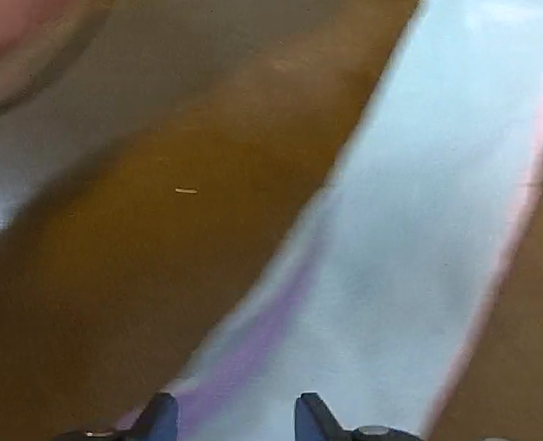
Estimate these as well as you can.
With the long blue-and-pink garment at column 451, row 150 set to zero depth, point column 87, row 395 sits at -4 centimeters.
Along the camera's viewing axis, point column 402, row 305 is 23 centimeters out.
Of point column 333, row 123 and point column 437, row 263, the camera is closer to point column 437, row 263.
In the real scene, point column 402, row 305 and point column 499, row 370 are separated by 5 centimeters, point to point.
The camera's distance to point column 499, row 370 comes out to 21 centimeters.
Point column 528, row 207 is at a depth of 25 centimeters.
